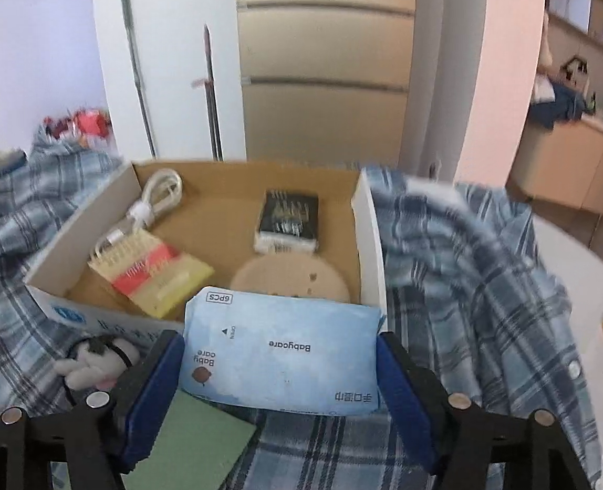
Distance of the round tan disc at (291, 278) from the lens?
(a) 123 millimeters
(b) 217 millimeters
(b)
Distance of the green notebook at (182, 472) from the lens?
(a) 268 millimeters
(b) 123 millimeters
(b)
Distance of the spot at pixel (94, 224) from the lens?
(a) 414 millimeters
(b) 246 millimeters
(b)
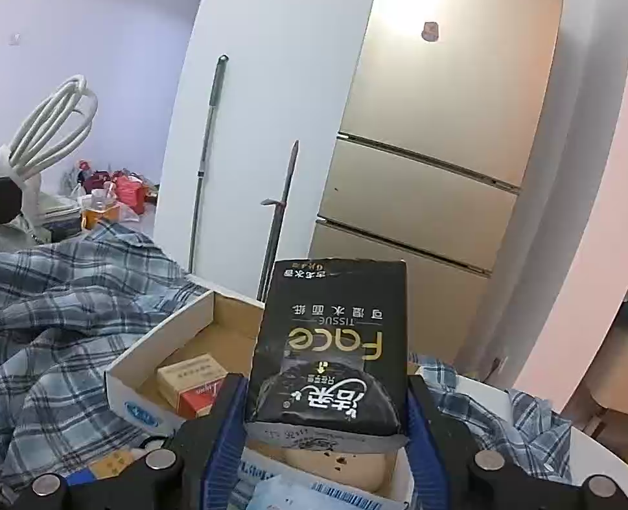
Distance of the plaid cloth at (49, 315) from the lens?
(a) 320 millimeters
(b) 185 millimeters
(a)
Distance of the small orange carton at (192, 380) from the lens?
(a) 305 millimeters
(b) 551 millimeters
(c) 996 millimeters
(a)
Distance of the open cardboard box at (166, 348) from the lens?
(a) 698 millimeters
(b) 2814 millimeters
(c) 348 millimeters
(d) 1402 millimeters
(c)
